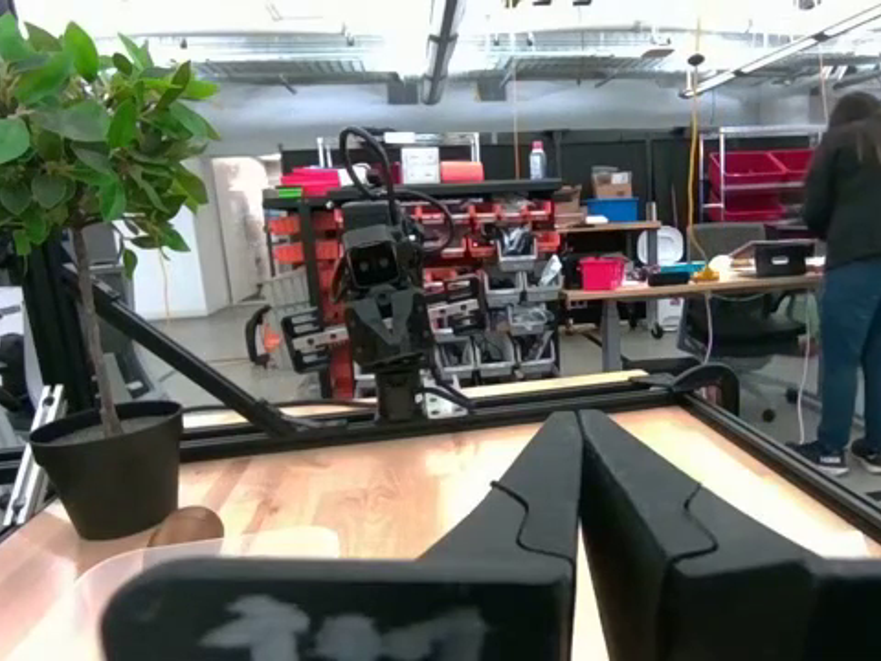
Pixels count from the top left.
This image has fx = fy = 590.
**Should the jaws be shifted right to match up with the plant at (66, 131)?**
no

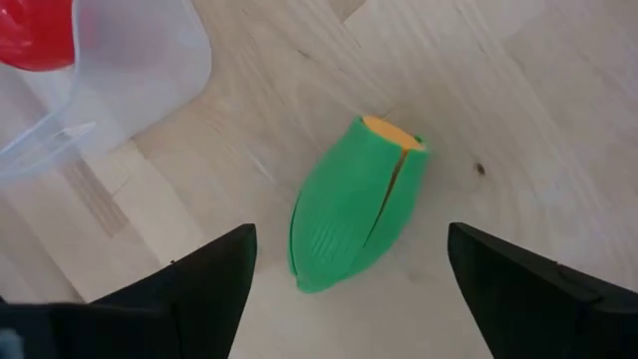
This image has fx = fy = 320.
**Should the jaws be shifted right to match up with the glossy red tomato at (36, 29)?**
no

